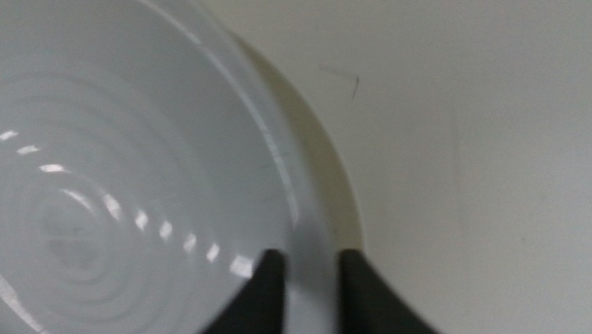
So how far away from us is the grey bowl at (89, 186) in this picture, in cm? It's roughly 15.1 cm from the lens.
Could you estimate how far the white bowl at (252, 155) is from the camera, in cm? Maybe 14.0 cm.
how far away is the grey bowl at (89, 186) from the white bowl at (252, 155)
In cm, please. About 5.6 cm, straight-line.
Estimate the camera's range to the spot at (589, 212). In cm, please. I'd estimate 16.4 cm.
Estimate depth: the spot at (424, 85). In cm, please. About 16.6 cm.
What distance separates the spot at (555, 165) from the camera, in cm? 16.4 cm from the camera.
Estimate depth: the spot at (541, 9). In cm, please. 15.8 cm or so.
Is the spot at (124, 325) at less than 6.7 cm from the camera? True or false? false
